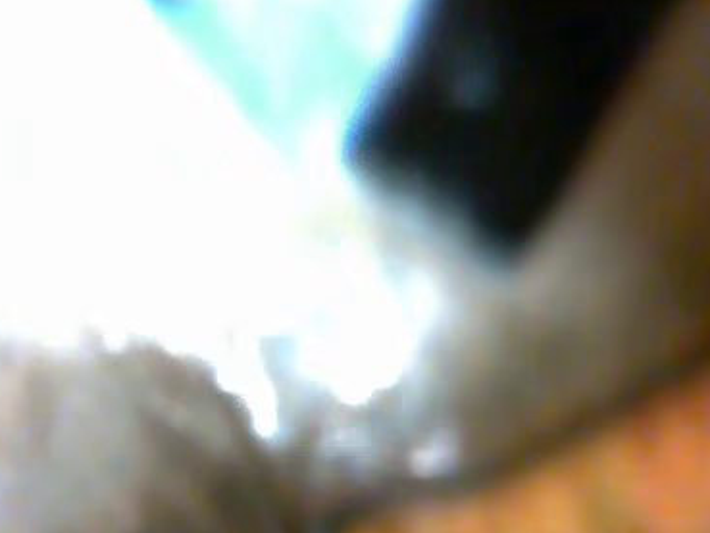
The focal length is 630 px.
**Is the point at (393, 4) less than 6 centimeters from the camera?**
nope

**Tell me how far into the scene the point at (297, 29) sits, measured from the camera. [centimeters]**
11.1

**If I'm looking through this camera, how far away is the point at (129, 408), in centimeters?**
16.5

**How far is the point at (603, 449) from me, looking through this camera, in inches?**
4.0

